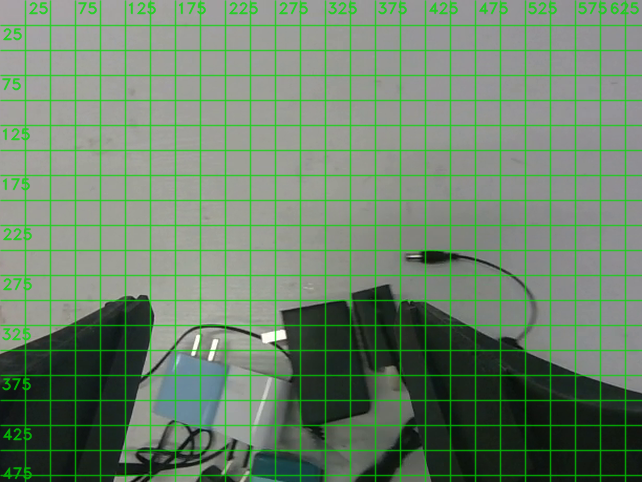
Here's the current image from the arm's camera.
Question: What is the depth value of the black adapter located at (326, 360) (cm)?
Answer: 28.4

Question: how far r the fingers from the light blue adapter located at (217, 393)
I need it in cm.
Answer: 16.4

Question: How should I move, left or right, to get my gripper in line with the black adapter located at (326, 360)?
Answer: right

